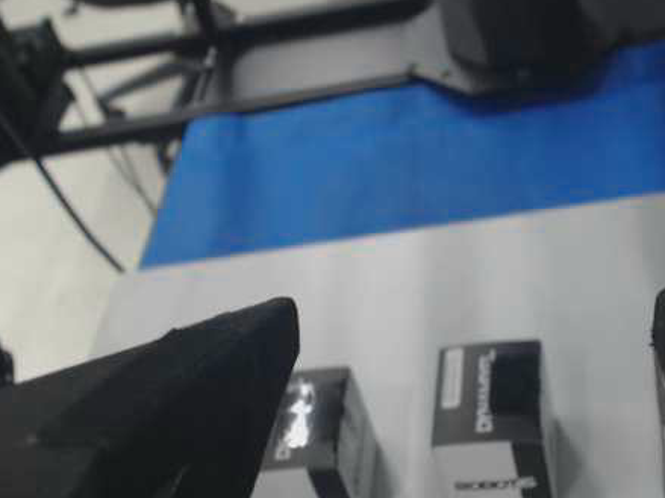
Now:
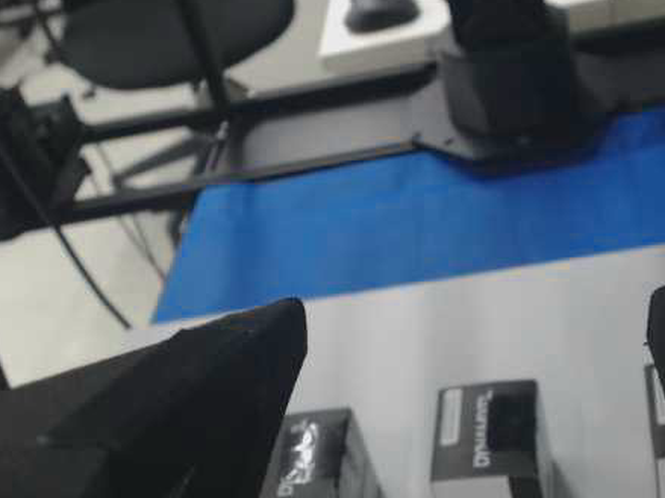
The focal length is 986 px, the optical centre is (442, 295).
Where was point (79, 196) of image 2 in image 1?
[63, 126]
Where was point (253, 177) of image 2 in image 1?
[243, 109]
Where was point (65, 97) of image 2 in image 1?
[47, 21]
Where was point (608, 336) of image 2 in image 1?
[612, 289]
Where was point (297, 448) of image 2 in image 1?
[294, 409]
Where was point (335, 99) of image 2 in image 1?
[327, 26]
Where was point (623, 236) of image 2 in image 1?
[625, 178]
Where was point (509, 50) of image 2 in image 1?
out of view
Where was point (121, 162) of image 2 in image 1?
[106, 83]
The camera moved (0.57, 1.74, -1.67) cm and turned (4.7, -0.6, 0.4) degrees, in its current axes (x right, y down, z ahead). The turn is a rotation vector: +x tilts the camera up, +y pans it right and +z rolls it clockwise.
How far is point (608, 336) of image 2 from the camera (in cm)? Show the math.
In image 1: (612, 289)
Lens distortion: small
With the camera's turn undone = (612, 289) rotated by (-4.7, 0.6, -0.4) degrees = (623, 369)
Disparity in y = 369 - 336 = 33 px
Pixels from centre = 369 - 295 = 74 px
Depth = (focal length × move down - pixels from centre × move ahead) / disparity = (986 × 1.74 - 74 × (-1.67)) / 33 = (1715.64 - (-123.58)) / 33 = 1839.22 / 33 = 55.7 cm
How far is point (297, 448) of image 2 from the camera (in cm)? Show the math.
In image 1: (294, 409)
Lens distortion: small
With the camera's turn undone = (294, 409) rotated by (-4.7, 0.6, -0.4) degrees = (304, 493)
Disparity in y = 493 - 448 = 45 px
Pixels from centre = 493 - 295 = 198 px
Depth = (focal length × move down - pixels from centre × move ahead) / disparity = (986 × 1.74 - 198 × (-1.67)) / 45 = (1715.64 - (-330.66)) / 45 = 2046.3 / 45 = 45.5 cm
